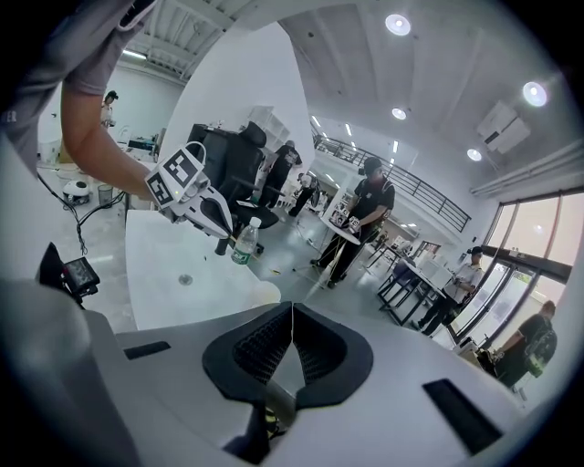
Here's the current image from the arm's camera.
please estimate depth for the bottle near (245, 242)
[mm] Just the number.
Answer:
421
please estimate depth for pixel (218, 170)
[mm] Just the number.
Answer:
1080
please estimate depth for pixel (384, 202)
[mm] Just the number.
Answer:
1271
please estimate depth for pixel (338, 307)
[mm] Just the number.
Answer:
1387
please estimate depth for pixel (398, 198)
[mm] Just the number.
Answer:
4207
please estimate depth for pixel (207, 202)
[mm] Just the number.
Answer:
259
